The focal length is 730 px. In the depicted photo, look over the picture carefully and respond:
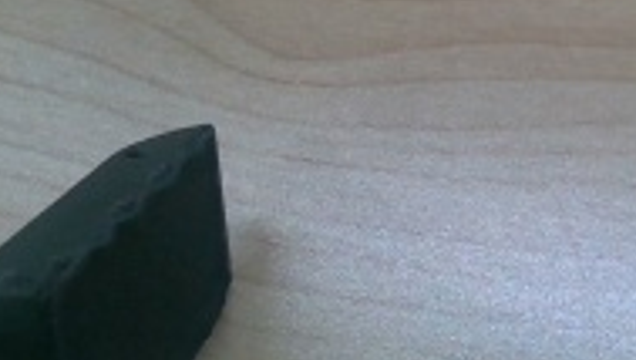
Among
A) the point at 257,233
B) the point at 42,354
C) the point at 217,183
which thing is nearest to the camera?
the point at 42,354

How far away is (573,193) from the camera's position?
102 mm

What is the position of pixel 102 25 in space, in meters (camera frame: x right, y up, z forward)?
(-0.035, 0.026, 0.130)

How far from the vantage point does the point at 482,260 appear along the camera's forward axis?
101 mm

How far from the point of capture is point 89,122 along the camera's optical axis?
0.122 meters

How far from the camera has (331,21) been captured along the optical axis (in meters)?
0.122

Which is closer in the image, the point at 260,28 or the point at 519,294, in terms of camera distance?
the point at 519,294

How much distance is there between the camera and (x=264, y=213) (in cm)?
11.1

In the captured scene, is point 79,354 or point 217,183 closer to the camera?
point 79,354

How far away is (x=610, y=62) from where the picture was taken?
0.359 feet

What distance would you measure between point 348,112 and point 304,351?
36 millimetres

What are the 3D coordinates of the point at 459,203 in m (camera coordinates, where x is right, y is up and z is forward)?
(0.021, -0.003, 0.105)

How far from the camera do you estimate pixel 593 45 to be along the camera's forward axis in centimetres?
11.1

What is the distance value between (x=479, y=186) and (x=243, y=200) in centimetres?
3.4

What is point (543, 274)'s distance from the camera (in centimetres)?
9.9

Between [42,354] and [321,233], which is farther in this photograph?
[321,233]

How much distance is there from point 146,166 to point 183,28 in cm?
5.2

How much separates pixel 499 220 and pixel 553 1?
0.132 ft

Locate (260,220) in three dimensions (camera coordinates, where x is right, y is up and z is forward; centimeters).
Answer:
(-0.8, -0.6, 11.0)

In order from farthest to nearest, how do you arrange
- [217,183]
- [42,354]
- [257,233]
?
[257,233], [217,183], [42,354]

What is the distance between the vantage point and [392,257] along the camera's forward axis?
0.341ft

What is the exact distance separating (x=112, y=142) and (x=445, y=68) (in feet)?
0.172
